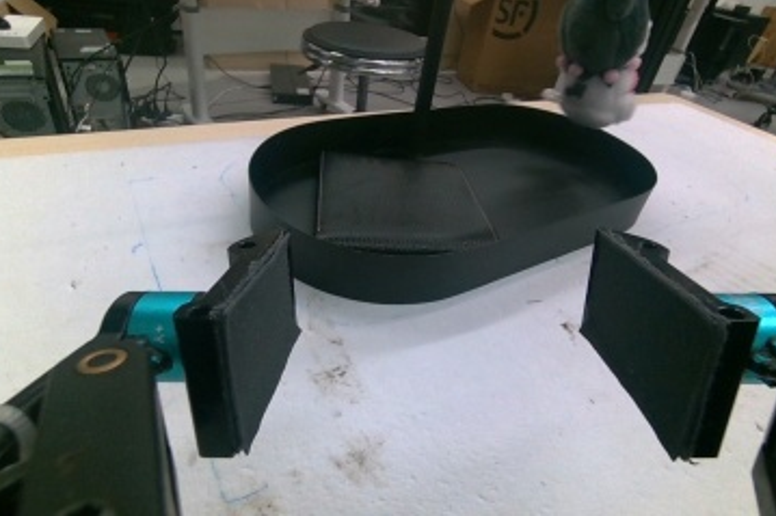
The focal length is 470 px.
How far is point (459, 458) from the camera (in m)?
0.17
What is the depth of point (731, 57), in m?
3.51
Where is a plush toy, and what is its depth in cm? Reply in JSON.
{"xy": [604, 26], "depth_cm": 33.1}
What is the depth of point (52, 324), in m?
0.19
